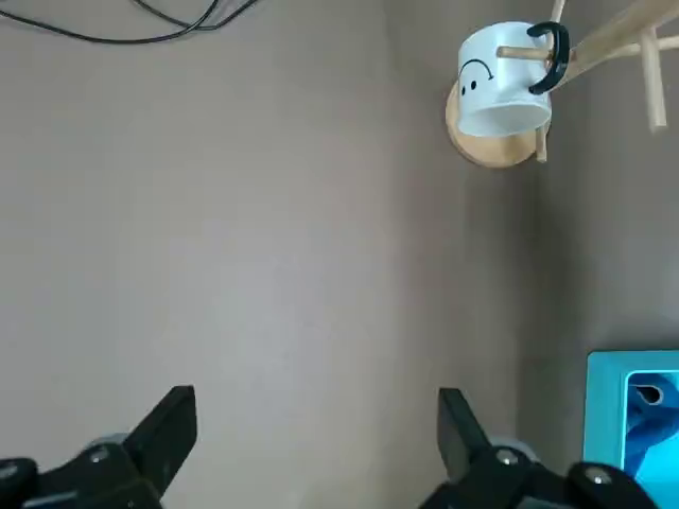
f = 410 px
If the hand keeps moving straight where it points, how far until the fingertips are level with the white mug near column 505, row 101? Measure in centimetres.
around 26.1 cm
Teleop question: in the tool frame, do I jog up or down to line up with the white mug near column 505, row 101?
up
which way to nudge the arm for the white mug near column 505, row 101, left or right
right
